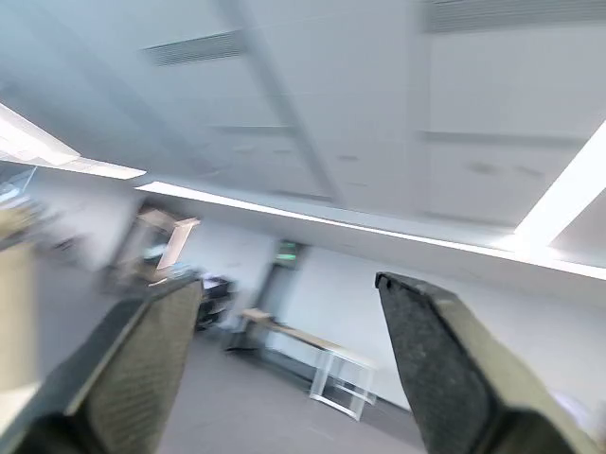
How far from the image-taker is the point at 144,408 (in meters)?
0.065

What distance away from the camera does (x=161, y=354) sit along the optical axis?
7.1cm

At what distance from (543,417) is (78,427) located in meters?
0.079

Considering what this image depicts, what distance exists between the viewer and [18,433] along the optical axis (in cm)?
4.4

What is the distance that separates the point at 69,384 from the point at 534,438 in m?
0.082

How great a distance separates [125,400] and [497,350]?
78 millimetres

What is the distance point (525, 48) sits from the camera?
1.222 meters

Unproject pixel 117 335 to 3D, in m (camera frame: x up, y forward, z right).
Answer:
(-0.019, 0.061, -0.039)

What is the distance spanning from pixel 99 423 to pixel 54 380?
12mm

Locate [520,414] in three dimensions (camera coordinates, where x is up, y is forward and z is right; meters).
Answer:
(-0.029, 0.049, 0.038)

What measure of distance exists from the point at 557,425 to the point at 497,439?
1.0cm

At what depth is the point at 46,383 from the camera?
0.052 metres

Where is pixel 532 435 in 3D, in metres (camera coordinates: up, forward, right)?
(-0.032, 0.048, 0.040)

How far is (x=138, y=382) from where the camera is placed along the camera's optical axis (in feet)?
0.207

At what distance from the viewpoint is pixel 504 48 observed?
125.3cm

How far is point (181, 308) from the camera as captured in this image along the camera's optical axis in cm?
8.1

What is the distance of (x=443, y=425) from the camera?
0.063m
